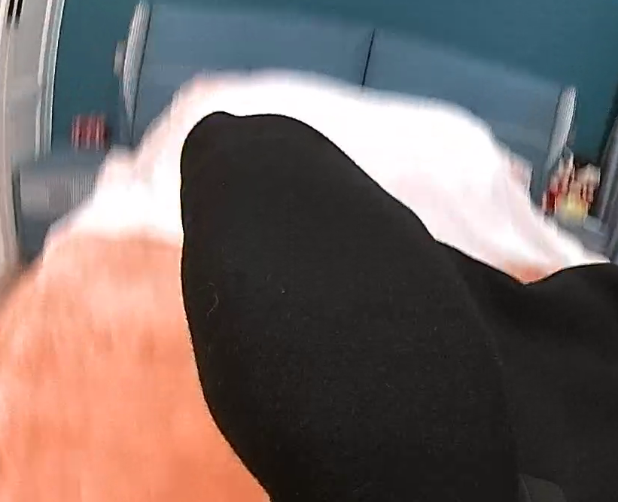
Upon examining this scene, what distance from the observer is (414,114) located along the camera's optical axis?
4.251 feet

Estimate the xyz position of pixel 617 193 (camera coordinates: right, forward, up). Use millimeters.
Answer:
(1484, 1930, 341)

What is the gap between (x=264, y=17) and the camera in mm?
1665

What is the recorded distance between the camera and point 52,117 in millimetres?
1844

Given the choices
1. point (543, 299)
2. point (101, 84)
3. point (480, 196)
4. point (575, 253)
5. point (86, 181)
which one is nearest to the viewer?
point (543, 299)

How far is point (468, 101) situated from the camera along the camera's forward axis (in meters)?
1.790

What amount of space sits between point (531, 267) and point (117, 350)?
1.115 m

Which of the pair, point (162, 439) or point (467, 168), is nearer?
point (162, 439)

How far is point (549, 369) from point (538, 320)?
2.3 centimetres

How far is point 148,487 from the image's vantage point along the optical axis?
20.46 inches

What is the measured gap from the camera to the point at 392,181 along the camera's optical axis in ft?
3.818

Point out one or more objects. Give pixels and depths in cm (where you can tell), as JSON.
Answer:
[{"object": "orange blanket", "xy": [44, 427], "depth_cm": 57.4}, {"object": "black pants", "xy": [345, 351]}, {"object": "blue headboard", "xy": [345, 50], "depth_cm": 172.3}]

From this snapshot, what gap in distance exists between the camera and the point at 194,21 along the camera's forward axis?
63.87 inches

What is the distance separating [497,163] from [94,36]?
1.708 m

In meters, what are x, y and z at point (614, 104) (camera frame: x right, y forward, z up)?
(1.488, 1.940, 0.826)

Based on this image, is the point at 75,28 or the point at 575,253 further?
the point at 75,28

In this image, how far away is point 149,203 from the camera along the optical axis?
1.285m

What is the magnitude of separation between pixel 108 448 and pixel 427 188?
3.103ft
